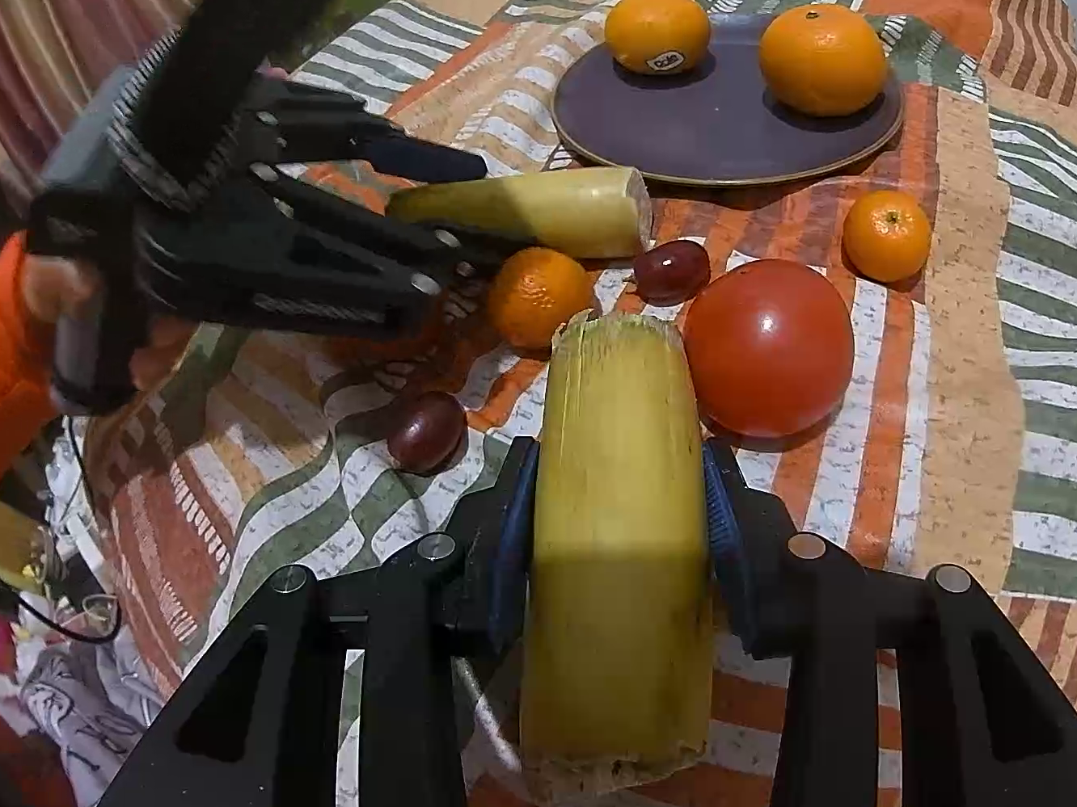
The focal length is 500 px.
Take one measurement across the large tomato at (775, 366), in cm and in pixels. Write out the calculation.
Real size ≈ 4.7 cm
Edges: (751, 262), (791, 434)
Apparent size = √((791 - 751)² + (434 - 262)²) = 177 px
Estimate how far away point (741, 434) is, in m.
0.131
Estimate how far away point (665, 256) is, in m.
0.172
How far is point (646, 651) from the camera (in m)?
0.073
